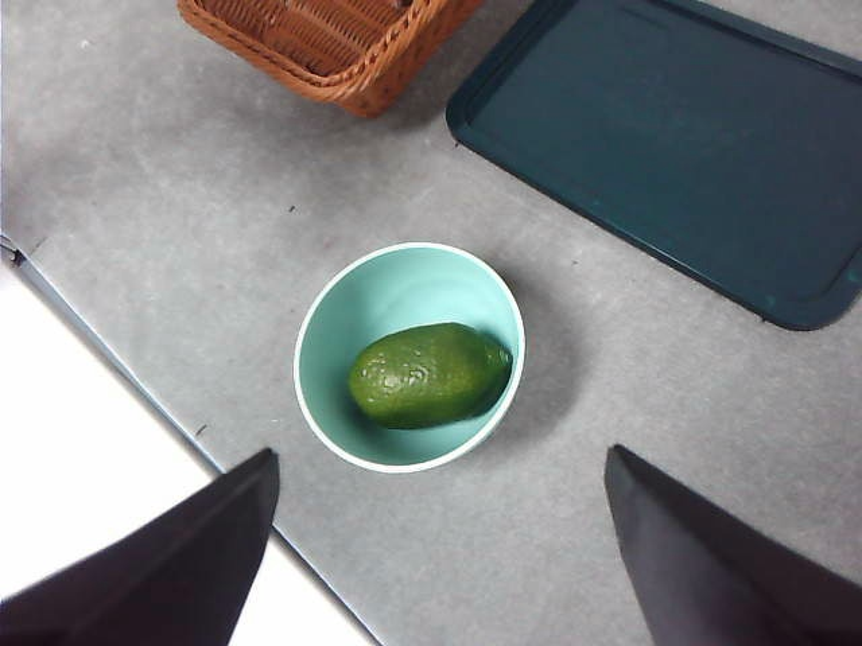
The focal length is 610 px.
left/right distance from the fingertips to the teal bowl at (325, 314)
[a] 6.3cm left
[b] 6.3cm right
a
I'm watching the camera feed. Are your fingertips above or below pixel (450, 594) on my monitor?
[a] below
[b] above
b
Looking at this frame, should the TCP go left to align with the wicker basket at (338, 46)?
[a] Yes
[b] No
a
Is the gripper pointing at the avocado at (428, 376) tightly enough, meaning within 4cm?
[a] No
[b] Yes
a
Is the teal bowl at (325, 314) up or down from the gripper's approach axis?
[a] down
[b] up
a
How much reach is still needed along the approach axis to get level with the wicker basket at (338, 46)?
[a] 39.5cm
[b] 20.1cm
a
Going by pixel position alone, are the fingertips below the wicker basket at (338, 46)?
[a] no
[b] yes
b
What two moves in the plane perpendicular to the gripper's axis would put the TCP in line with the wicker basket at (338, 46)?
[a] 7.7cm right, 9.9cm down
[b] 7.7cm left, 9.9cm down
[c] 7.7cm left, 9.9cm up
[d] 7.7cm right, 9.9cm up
c
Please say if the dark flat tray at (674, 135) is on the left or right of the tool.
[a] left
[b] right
b
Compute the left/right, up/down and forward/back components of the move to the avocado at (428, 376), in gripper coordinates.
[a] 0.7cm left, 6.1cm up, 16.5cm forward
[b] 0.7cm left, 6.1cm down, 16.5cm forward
b
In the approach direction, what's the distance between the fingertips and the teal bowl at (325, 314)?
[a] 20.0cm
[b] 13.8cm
a
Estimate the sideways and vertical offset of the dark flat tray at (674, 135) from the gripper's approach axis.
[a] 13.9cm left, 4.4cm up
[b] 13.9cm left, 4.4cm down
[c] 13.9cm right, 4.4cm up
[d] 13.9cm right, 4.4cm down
c
